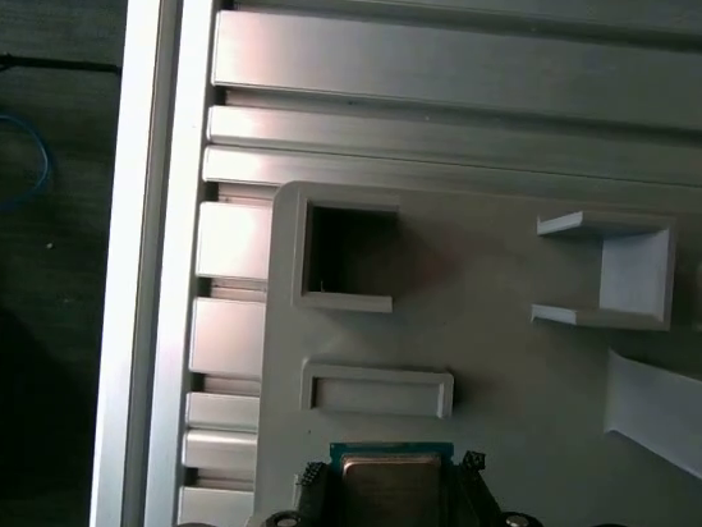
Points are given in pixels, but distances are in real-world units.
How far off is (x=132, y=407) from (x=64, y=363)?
3.298ft

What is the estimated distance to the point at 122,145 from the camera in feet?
0.703

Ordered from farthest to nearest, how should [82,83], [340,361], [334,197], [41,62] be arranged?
[82,83], [41,62], [340,361], [334,197]

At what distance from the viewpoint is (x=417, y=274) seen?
0.207m

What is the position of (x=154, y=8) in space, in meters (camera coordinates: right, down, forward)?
(-0.082, -0.106, 0.214)

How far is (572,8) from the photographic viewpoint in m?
0.215

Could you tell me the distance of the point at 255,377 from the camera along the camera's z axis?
214mm

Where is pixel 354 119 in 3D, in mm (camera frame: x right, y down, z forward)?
(2, -61, 216)

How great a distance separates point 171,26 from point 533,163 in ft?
0.539

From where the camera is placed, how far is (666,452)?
0.169 metres

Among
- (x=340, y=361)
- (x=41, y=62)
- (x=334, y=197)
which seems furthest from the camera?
(x=41, y=62)

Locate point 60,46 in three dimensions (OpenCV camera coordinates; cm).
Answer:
(-62.0, -46.3, 109.6)

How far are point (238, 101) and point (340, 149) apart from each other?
4.8 centimetres

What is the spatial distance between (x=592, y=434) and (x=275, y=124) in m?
0.185

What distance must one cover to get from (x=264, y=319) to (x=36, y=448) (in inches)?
44.14

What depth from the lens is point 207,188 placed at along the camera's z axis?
0.715ft

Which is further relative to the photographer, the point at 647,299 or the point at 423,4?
the point at 423,4

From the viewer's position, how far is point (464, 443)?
0.205 m

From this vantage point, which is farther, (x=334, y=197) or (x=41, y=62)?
(x=41, y=62)

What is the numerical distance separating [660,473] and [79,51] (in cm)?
125.6

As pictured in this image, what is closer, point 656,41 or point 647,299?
point 647,299

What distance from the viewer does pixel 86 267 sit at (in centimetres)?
107.2

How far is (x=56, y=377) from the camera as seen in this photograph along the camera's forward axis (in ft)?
3.496
